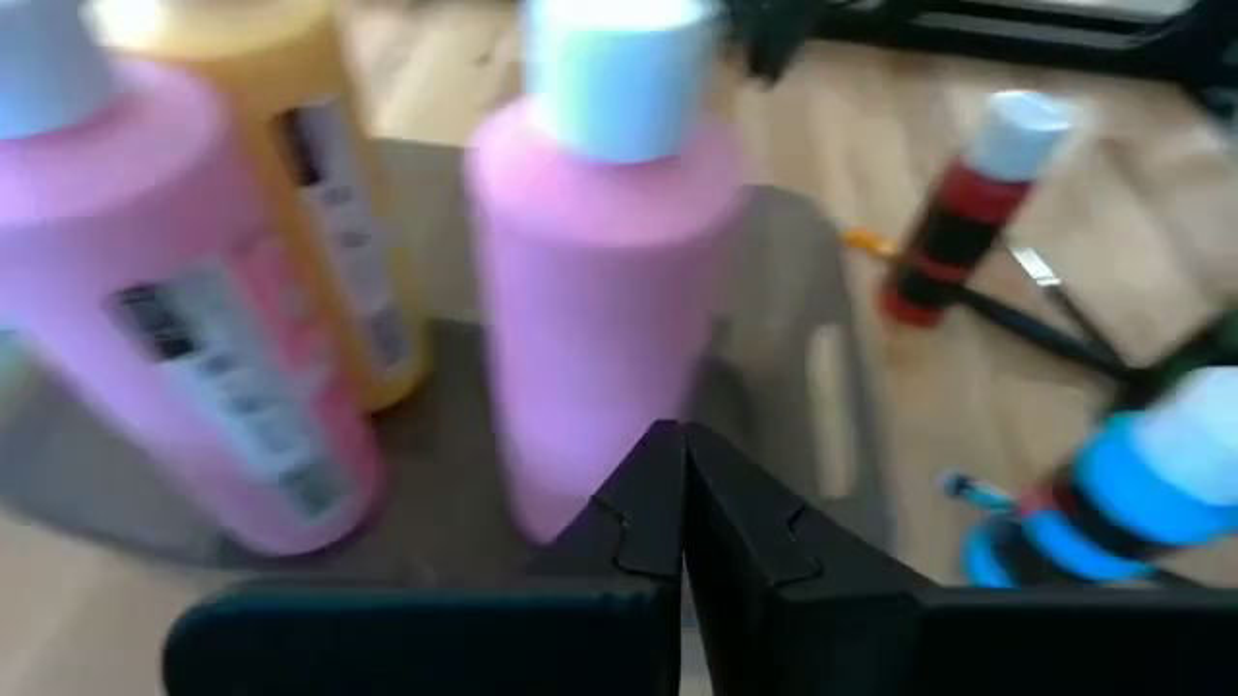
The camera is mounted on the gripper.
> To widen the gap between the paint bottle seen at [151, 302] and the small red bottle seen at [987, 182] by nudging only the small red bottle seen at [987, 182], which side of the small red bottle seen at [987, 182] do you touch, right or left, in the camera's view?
left
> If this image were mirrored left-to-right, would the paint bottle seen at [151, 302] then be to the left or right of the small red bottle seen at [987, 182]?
right
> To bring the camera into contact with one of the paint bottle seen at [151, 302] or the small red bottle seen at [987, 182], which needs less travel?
the paint bottle
